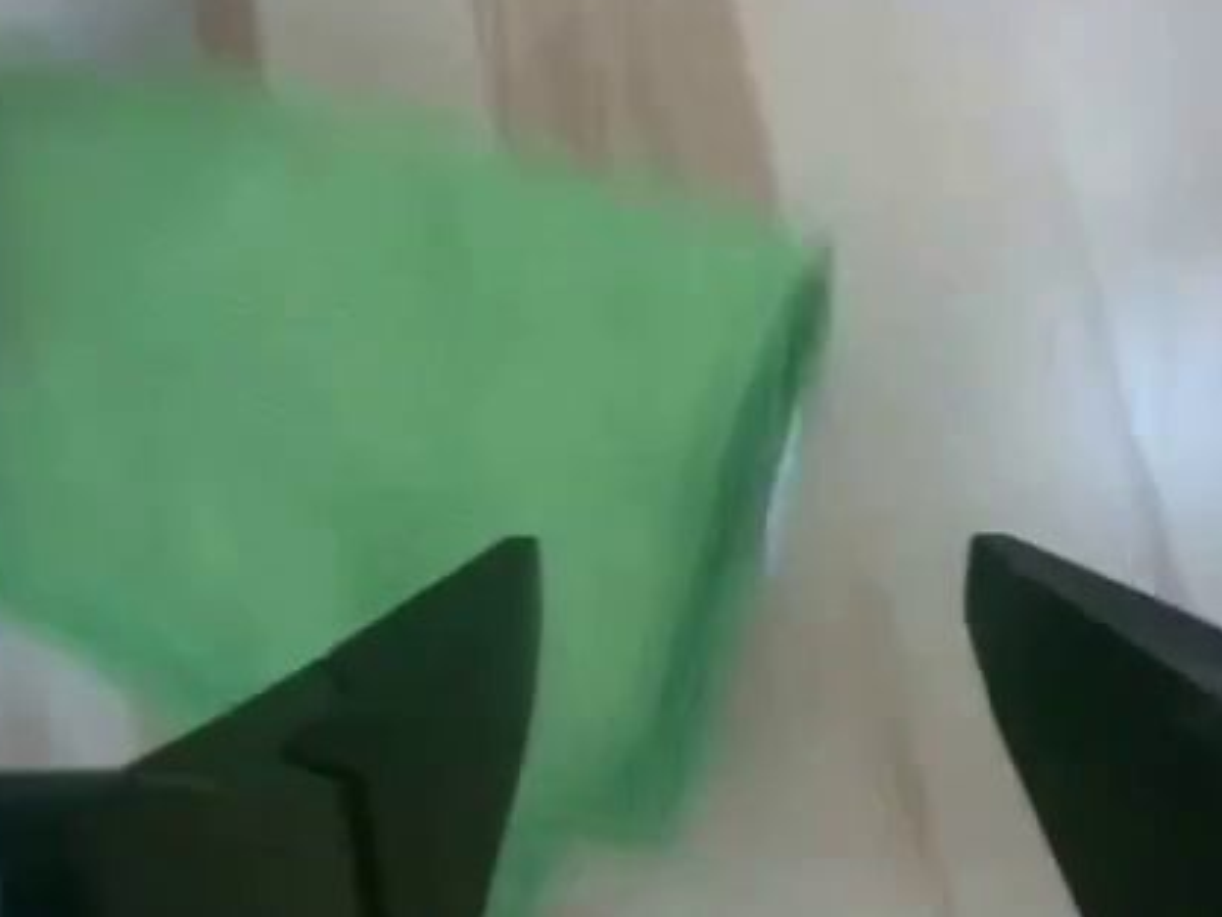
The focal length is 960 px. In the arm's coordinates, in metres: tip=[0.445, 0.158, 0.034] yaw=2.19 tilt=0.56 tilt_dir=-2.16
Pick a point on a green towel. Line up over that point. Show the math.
Green towel: at (330, 351)
Going straight down, the gripper lands at: (790, 565)
Offset right in the picture ~ -0.082 m
Offset up in the picture ~ 0.038 m
Picture right, in the arm's axes = (cos(yaw), sin(yaw)) = (cos(2.19), sin(2.19)) = (-0.580, 0.814)
Picture up, in the arm's axes = (-sin(yaw), cos(yaw)) = (-0.814, -0.580)
Move = offset right * picture right + offset up * picture up = -0.082 * (-0.580, 0.814) + 0.038 * (-0.814, -0.580) = (0.017, -0.089) m
Goal = tip + move = (0.445, 0.158) + (0.017, -0.089) = (0.462, 0.069) m
Length of the move = sqrt(0.017**2 + (-0.089)**2) = 0.091 m
Lined up before the move (within 0.02 m)? 0.091 >= 0.02, so no
